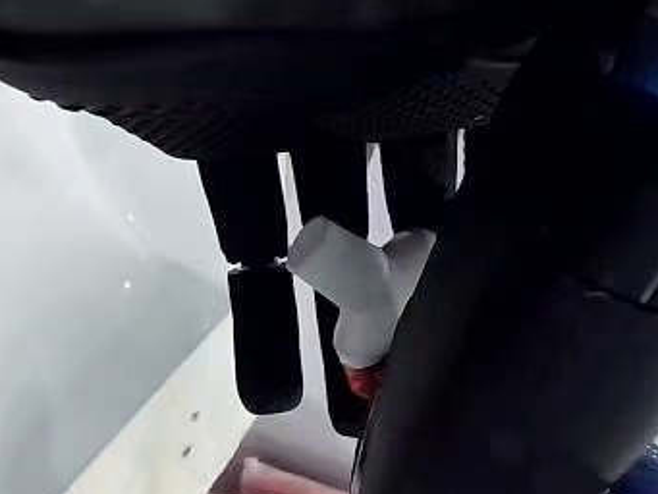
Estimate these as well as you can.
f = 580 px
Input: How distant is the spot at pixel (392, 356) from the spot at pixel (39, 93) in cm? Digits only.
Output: 5.4
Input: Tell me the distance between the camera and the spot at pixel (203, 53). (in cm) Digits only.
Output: 6.5
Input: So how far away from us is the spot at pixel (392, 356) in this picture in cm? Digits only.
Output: 7.4
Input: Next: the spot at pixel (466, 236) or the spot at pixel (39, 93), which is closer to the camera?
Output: spot at pixel (466, 236)
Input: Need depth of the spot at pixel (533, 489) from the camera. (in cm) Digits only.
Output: 6.6
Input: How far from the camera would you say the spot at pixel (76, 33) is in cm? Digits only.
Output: 6.3
